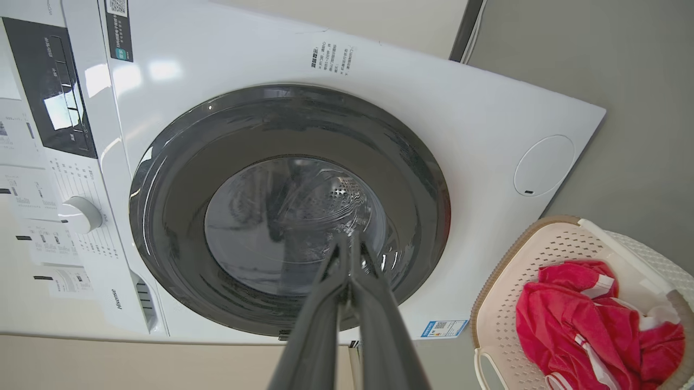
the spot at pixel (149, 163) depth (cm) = 33
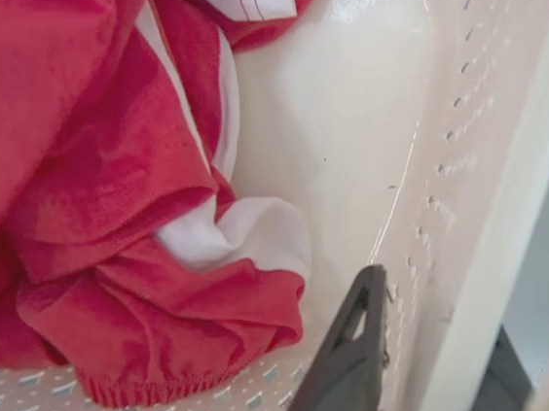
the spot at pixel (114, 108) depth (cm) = 14
